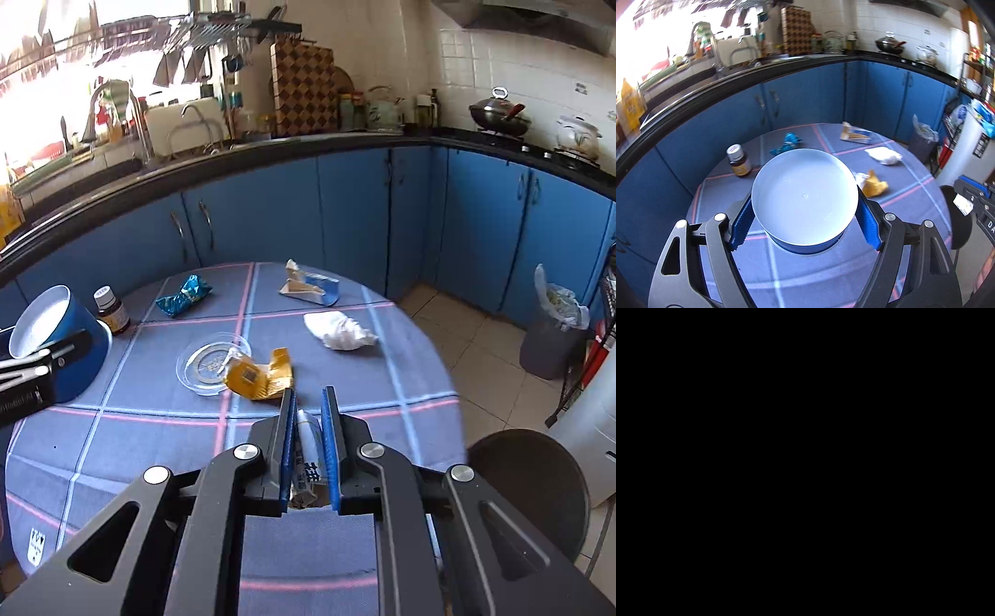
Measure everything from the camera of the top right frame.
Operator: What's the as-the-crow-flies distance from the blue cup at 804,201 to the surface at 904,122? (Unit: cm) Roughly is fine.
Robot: About 145 cm.
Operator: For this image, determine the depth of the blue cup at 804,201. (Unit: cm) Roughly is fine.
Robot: Depth: 9 cm.
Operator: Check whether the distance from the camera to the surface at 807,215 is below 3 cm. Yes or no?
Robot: no
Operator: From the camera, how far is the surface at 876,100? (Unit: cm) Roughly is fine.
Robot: Around 120 cm.
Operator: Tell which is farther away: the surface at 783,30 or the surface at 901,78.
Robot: The more distant is the surface at 901,78.
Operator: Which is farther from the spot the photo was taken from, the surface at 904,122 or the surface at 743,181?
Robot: The surface at 904,122 is more distant.
